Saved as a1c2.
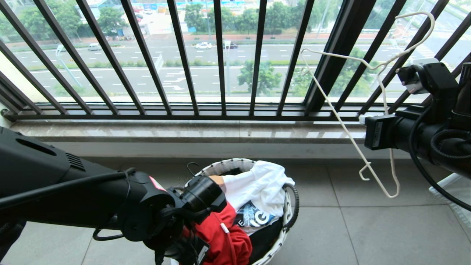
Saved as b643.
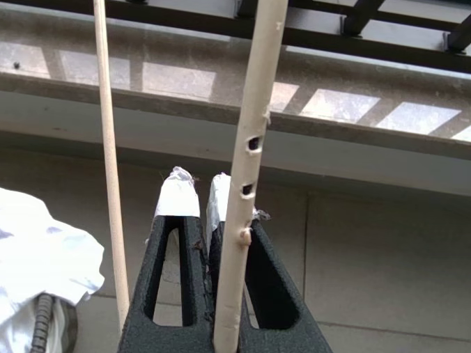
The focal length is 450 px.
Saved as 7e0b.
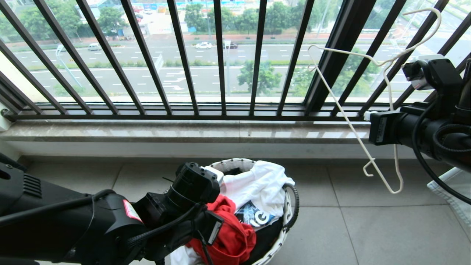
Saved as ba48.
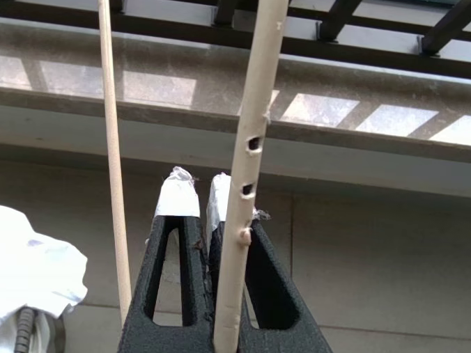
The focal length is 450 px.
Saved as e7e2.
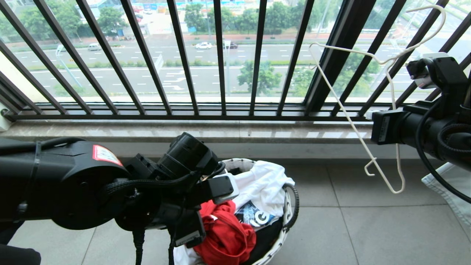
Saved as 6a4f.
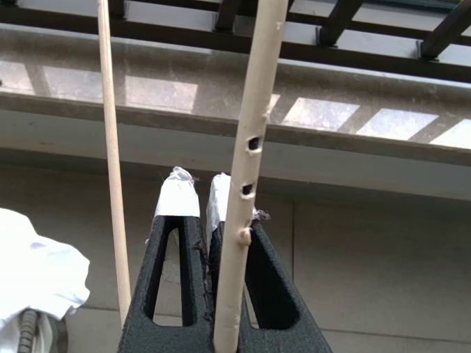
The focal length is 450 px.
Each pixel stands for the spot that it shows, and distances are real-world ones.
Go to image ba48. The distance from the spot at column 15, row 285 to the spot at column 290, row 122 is 36.8 cm.
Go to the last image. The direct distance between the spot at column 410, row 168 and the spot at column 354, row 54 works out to 23.0 cm.
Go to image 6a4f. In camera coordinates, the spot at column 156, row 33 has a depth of 53.3 cm.
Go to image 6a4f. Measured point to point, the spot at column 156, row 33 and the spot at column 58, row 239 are 39.6 cm apart.
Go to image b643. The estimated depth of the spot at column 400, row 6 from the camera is 57.5 cm.
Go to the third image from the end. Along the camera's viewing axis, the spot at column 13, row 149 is 69.8 cm out.
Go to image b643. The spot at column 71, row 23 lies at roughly 54.6 cm from the camera.
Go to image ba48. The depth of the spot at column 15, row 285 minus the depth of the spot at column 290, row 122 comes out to -21.9 cm.
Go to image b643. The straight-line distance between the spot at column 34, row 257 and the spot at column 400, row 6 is 49.4 cm.
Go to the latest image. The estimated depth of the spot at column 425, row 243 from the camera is 85.8 cm.
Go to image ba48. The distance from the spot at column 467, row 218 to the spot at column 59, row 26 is 76.2 cm.
